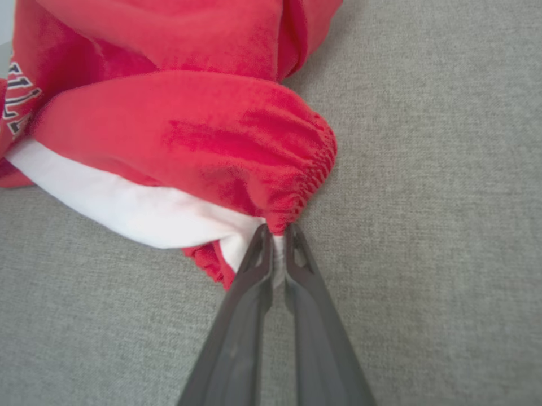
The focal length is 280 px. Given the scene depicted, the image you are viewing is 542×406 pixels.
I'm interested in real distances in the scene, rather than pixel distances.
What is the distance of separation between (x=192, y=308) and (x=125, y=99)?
0.082 metres

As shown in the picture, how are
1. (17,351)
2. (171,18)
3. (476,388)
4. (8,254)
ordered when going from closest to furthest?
(476,388), (171,18), (17,351), (8,254)

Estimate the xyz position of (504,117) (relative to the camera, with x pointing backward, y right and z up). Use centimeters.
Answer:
(-10.4, 9.4, 3.5)

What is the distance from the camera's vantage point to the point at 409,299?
9.0 cm

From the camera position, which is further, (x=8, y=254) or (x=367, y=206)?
(x=8, y=254)

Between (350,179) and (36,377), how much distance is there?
16.2cm

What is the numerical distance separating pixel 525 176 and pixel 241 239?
0.105m

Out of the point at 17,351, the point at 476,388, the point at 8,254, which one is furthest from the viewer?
the point at 8,254

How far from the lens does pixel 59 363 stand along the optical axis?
0.121 m

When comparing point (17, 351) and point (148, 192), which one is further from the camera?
point (17, 351)

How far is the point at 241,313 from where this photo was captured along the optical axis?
0.211 feet

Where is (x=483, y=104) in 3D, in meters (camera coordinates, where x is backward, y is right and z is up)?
(-0.109, 0.089, 0.042)

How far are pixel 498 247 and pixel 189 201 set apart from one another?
0.355 ft

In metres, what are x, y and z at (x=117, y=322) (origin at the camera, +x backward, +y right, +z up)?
(-0.119, -0.064, -0.050)

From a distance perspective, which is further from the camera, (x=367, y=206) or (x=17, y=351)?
(x=17, y=351)

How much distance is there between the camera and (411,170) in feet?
0.348

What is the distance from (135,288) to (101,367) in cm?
3.3

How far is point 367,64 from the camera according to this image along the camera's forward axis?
13.6 centimetres

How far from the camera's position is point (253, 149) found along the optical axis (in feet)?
0.294

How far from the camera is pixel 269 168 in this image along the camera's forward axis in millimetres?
90

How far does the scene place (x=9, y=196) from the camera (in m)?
0.174

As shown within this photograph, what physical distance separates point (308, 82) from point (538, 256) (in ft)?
0.395

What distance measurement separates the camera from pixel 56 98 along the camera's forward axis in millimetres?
133
